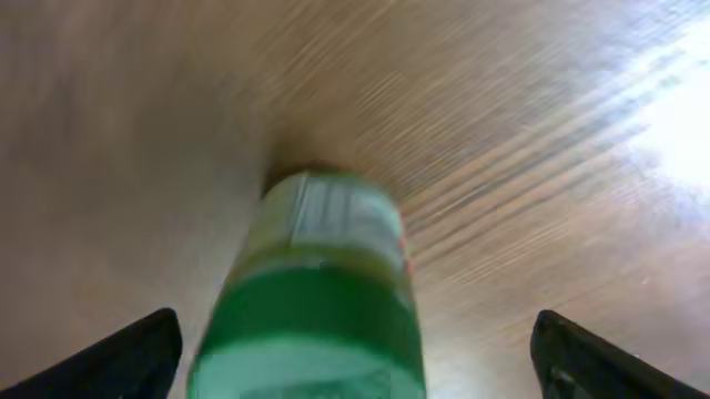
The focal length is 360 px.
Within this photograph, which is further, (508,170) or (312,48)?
(508,170)

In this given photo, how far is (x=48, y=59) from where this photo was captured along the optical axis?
0.132m

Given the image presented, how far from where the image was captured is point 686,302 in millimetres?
185

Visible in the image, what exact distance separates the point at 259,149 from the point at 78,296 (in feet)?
0.481

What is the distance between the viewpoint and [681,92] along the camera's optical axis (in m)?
0.130

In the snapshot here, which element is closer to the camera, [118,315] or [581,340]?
[581,340]

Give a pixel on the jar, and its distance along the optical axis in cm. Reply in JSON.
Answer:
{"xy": [323, 299], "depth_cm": 9.3}

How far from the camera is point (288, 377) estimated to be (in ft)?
0.275

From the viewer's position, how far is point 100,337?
0.219m

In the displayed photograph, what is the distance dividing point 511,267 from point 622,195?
0.057 metres

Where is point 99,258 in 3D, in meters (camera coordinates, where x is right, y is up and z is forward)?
(-0.130, -0.031, 0.184)

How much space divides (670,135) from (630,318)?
108mm

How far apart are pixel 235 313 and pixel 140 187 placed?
0.326ft

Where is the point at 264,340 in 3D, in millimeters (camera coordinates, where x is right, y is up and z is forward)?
(-21, -34, 85)

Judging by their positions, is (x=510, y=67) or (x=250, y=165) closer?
(x=510, y=67)

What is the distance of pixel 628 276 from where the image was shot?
6.99 inches

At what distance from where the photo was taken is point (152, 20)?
12.4 cm

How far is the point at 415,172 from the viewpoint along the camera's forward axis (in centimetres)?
15.1
